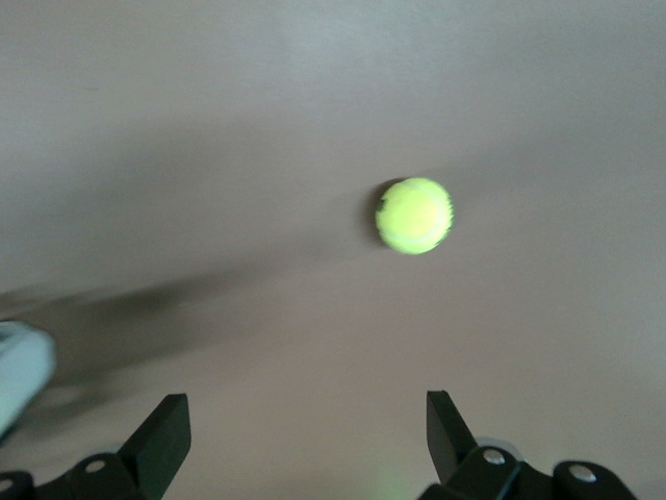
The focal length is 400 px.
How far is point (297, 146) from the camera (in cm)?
35.1
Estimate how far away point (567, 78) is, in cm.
37.2
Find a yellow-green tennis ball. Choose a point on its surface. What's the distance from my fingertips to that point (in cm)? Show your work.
Where the fingertips would meet: pixel (308, 398), depth ≈ 16.4 cm
Yellow-green tennis ball: pixel (414, 208), depth ≈ 33.2 cm
Forward = object depth - fingertip depth = 33.2 - 16.4 = 16.8 cm
Right of the fingertips ≈ 7.6 cm
Down from the fingertips ≈ -9.5 cm
Straight-line distance = sqrt(forward^2 + right^2 + down^2) = sqrt(16.8^2 + 7.6^2 + (-9.5)^2) = 20.7 cm
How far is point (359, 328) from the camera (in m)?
0.433
